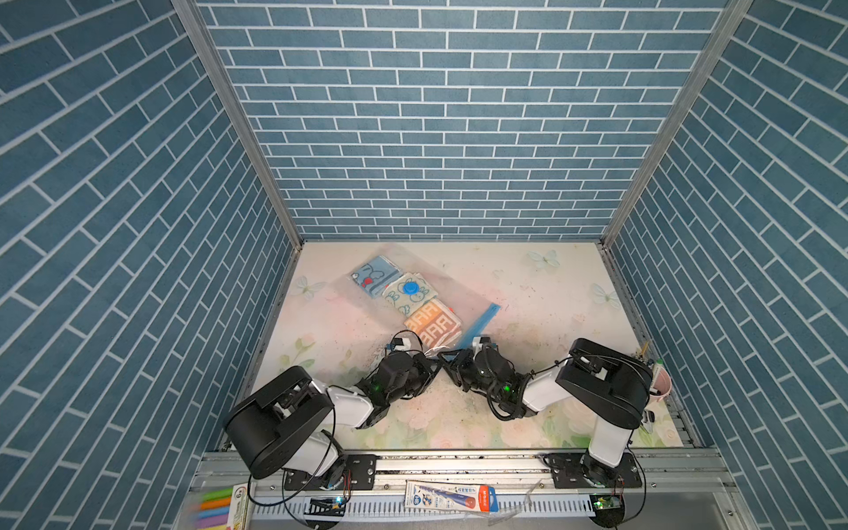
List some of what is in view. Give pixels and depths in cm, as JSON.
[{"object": "red blue toothbrush package", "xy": [436, 495], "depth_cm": 71.4}]
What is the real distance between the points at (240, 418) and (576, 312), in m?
0.924
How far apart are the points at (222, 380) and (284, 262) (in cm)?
47.9
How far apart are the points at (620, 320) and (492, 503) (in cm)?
66.1
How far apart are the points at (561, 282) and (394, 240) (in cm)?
62.5
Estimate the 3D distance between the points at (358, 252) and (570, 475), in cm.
93.8
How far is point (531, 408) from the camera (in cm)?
67.2
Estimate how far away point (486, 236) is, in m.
1.259
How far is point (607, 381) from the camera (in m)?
0.520
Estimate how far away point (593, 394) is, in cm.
49.0
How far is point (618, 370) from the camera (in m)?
0.518
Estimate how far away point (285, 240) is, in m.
1.214
